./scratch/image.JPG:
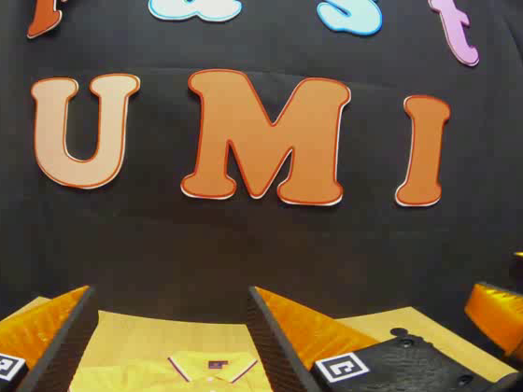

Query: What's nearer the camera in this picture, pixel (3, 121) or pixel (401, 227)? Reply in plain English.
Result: Pixel (3, 121) is closest.
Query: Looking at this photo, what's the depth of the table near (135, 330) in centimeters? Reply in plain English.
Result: I'd estimate 64.2 cm.
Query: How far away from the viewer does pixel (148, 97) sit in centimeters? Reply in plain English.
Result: 60.8 cm or so.
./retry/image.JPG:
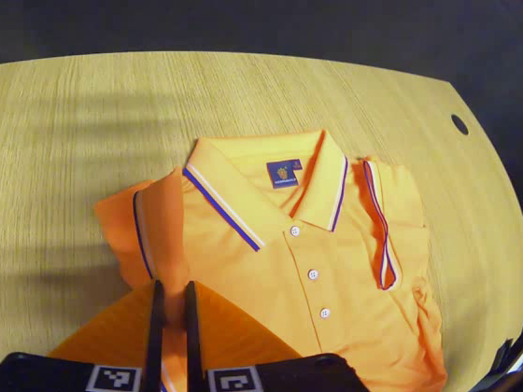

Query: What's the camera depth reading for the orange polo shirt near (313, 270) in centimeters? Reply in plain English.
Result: Roughly 26.1 cm from the viewpoint.
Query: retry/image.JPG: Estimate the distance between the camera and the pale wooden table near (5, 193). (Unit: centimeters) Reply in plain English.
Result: Around 18.9 cm.
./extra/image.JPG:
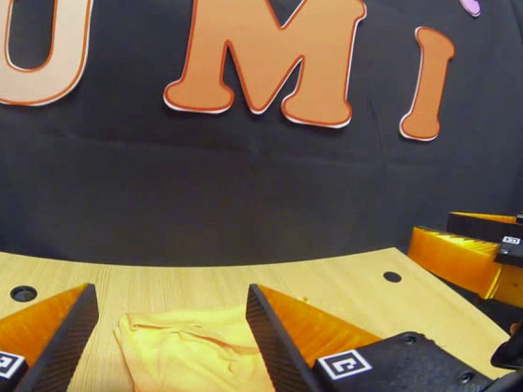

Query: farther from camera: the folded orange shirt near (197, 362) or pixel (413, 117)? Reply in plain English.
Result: Pixel (413, 117), I'd say.
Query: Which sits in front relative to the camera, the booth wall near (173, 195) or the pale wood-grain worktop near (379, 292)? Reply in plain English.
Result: The booth wall is nearer the lens.
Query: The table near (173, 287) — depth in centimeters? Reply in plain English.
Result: Somewhere near 57.8 cm.
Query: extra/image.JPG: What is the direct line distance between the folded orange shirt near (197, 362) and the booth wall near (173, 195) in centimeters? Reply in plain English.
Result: About 35.3 cm.
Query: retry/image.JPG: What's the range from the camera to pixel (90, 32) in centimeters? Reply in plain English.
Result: Approximately 23.9 cm.
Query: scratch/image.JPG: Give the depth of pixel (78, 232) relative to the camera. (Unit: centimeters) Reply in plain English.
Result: It's 62.3 cm away.
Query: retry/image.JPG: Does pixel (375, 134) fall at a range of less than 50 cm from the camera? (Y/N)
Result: Y.
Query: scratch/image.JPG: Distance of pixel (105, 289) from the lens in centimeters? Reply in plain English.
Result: The depth is 66.4 cm.
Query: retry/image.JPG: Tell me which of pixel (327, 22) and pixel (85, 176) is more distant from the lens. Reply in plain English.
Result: Pixel (327, 22) is more distant.
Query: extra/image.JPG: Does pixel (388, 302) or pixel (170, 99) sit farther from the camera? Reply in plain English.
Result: Pixel (388, 302) is further away.
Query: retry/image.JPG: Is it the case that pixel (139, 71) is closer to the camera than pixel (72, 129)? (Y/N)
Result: N.
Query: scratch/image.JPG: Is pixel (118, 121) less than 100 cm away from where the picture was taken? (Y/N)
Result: Y.
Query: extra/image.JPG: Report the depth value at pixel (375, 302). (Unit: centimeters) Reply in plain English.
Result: It's roughly 61.9 cm from the lens.
